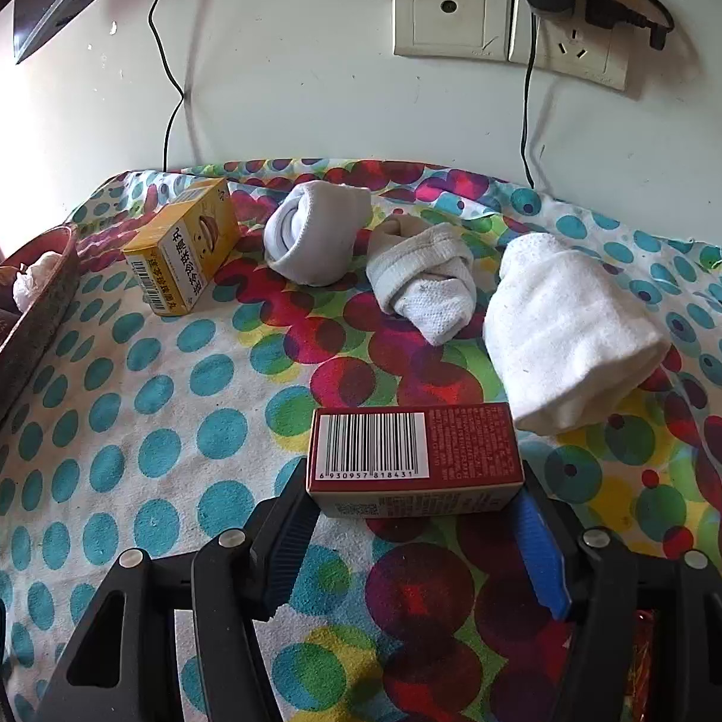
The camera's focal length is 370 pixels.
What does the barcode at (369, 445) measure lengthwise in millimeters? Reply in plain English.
Tip to tip, the barcode at (369, 445) measures about 31 millimetres.

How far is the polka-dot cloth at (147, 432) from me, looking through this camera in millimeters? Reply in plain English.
The distance between the lens and the polka-dot cloth at (147, 432) is 136 millimetres.

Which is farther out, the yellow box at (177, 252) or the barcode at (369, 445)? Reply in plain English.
Between the yellow box at (177, 252) and the barcode at (369, 445), the more distant from the lens is the yellow box.

